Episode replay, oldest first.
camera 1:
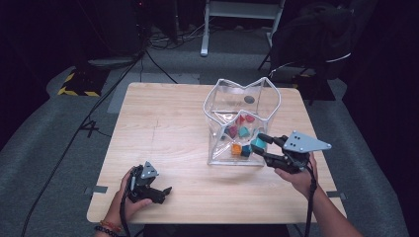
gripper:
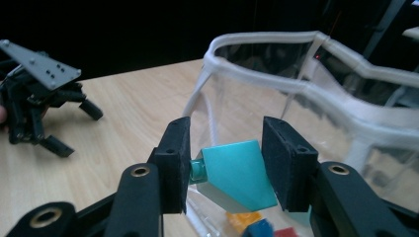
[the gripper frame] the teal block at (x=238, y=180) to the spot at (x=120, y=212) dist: 5.6 cm
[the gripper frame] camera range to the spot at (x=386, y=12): 156.8 cm
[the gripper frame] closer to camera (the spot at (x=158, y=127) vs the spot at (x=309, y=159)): the spot at (x=309, y=159)
